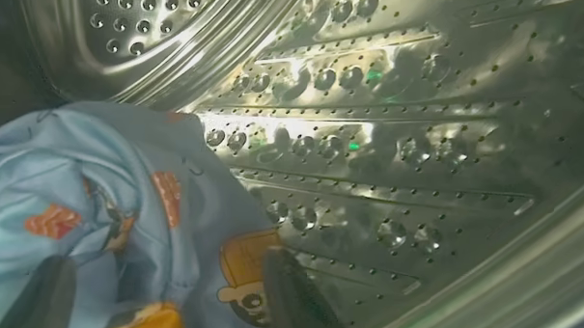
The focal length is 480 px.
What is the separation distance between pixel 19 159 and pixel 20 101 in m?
0.137

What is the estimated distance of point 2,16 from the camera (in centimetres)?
23.2

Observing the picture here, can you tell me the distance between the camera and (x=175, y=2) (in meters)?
0.277

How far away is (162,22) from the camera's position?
0.280 meters

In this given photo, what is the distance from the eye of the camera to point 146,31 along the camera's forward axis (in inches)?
10.96

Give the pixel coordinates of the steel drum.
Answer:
(434, 83)

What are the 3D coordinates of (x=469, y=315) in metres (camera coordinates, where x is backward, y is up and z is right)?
(-0.102, -0.030, 0.035)

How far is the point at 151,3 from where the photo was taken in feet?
0.893

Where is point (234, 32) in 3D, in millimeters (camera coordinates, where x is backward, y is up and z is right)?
(-285, 79, -35)

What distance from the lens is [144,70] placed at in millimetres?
286

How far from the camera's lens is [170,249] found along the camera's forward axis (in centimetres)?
15.9

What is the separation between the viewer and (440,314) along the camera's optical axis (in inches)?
4.17

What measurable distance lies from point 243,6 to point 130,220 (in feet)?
0.561
